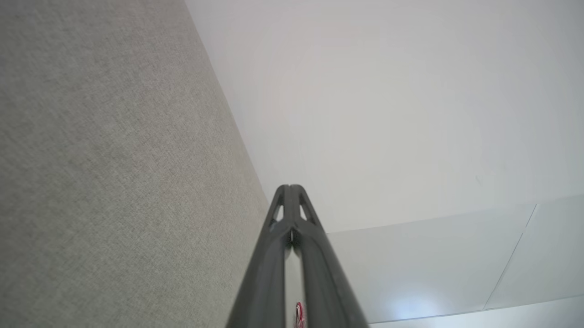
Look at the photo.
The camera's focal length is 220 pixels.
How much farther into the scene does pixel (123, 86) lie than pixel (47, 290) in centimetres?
Approx. 6.7cm.
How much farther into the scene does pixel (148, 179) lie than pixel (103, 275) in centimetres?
Approx. 4.6cm.
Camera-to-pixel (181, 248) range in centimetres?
Approx. 20.7cm.
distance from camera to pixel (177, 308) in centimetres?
Approx. 19.2cm.
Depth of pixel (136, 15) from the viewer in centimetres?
Approx. 20.7cm.
